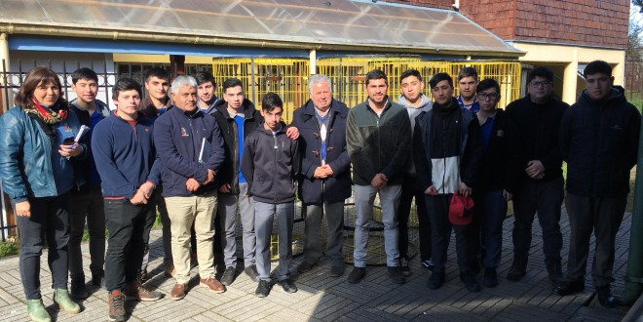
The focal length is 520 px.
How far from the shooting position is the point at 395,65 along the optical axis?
27.2ft

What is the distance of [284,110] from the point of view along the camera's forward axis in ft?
28.3

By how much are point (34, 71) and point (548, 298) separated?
4.78 meters

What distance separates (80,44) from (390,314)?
703cm

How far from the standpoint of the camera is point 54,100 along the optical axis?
4.19 metres

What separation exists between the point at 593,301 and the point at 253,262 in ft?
10.5

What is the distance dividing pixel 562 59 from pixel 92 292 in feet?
50.3

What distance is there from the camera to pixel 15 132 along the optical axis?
12.9ft

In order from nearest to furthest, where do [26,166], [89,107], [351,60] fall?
[26,166] < [89,107] < [351,60]

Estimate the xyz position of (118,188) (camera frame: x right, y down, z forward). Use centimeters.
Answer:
(-165, 23, 420)

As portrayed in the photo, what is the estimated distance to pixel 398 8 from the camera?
14164 millimetres

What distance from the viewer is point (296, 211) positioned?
791 cm

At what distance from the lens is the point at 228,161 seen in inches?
196

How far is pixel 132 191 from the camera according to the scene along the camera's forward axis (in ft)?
13.9

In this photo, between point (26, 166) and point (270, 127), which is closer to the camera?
point (26, 166)

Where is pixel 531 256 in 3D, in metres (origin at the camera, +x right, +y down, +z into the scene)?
(2.39, 1.08, 5.86)

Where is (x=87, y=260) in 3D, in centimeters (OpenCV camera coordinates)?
(-265, 112, 582)

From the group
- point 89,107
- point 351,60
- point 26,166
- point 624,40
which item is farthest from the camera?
point 624,40

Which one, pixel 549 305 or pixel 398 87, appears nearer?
pixel 549 305

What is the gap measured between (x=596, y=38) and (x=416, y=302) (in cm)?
1585

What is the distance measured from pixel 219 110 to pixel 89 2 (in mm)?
5598

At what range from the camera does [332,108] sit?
5.20 meters
